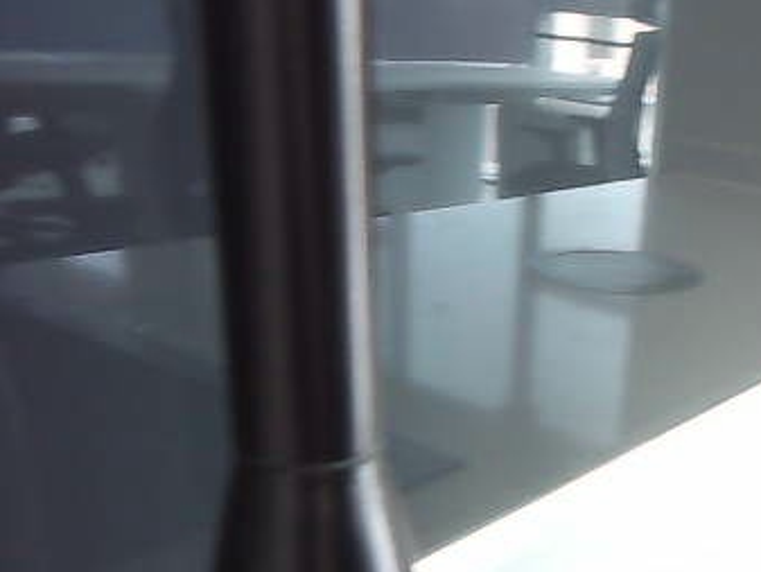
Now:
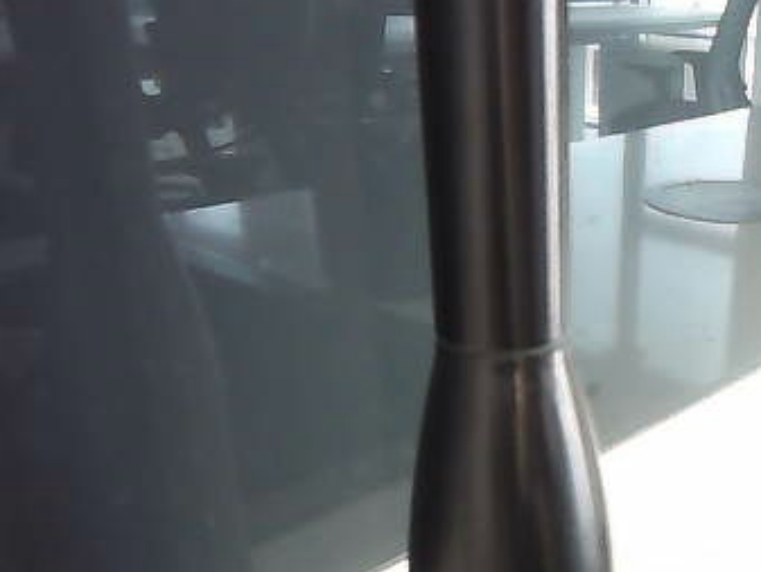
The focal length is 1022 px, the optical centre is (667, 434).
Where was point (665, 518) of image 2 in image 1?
out of view
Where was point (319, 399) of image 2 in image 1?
[133, 490]
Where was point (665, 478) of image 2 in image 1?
[524, 563]
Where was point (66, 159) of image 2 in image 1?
out of view
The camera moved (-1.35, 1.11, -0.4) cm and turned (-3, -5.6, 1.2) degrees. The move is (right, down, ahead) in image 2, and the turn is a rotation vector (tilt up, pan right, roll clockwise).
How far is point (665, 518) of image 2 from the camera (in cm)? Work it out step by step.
In image 1: out of view, so can't triangulate
Depth ≈ 38.0 cm
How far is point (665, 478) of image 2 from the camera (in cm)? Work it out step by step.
In image 1: (524, 563)
Lens distortion: small
With the camera's turn undone = (524, 563) rotated by (3, 5.6, -1.2) degrees = (627, 510)
Parallax in x = 627 − 665 = -38 px
Pixels from centre = 627 − 667 = -40 px
Depth = (focal length × move right − pixels from centre × move ahead) / parallax = (1022 × (-1.35) − (-40) × (-0.4)) / (-38) = (-1379.7 − 16) / (-38) = -1395.7 / (-38) = 36.7 cm
